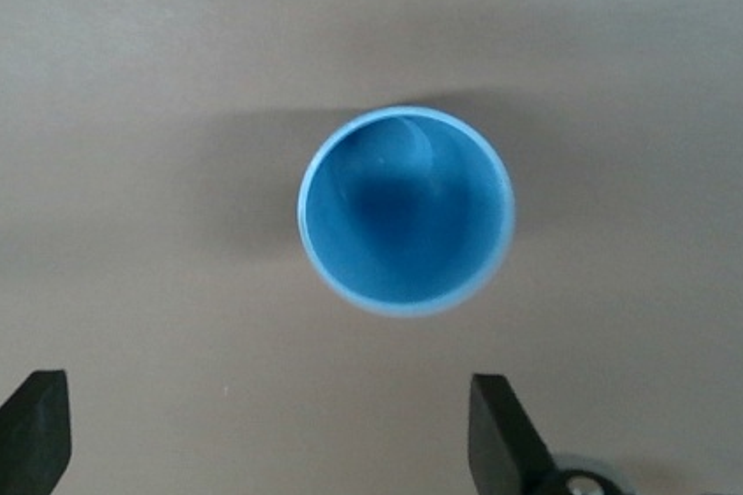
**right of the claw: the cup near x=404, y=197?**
yes

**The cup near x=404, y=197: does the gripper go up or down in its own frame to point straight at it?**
up

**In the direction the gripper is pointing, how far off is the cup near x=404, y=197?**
19.7 centimeters

